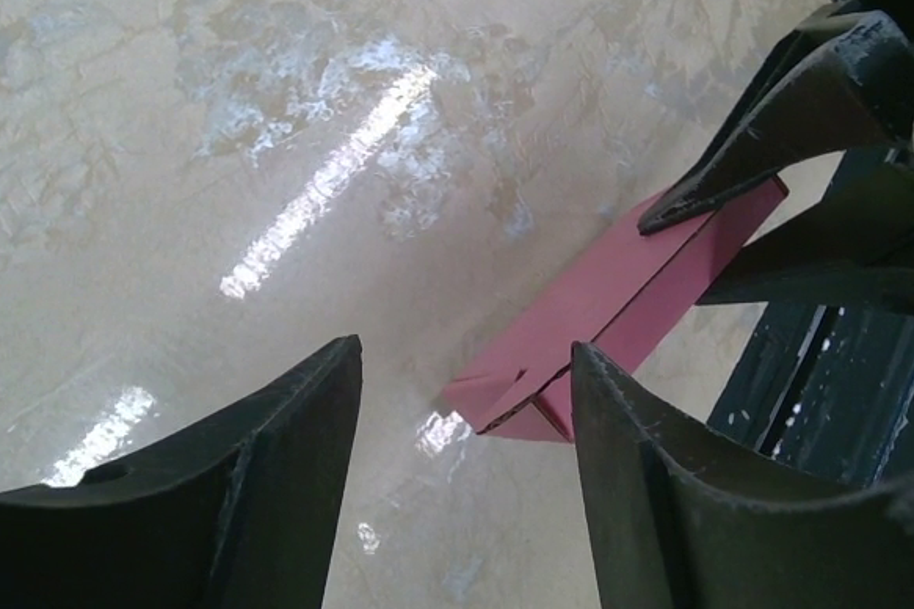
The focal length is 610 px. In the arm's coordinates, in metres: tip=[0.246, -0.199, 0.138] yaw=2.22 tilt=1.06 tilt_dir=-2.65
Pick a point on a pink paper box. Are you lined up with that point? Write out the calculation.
Pink paper box: at (632, 286)
Where the gripper would land, going straight down: (396, 360)
Error right in the image ≈ 0.061 m
Error up in the image ≈ 0.022 m
Image right, in the arm's axes = (cos(yaw), sin(yaw)) = (cos(2.22), sin(2.22)) = (-0.605, 0.797)
Image up, in the arm's axes = (-sin(yaw), cos(yaw)) = (-0.797, -0.605)
Move = error right × image right + error up × image up = 0.061 × (-0.605, 0.797) + 0.022 × (-0.797, -0.605) = (-0.054, 0.035) m
Goal = tip + move = (0.246, -0.199) + (-0.054, 0.035) = (0.192, -0.164) m
Distance to move = √((-0.054)² + 0.035²) = 0.064 m
Lined up (within 0.02 m)? 0.064 ≥ 0.02, so no
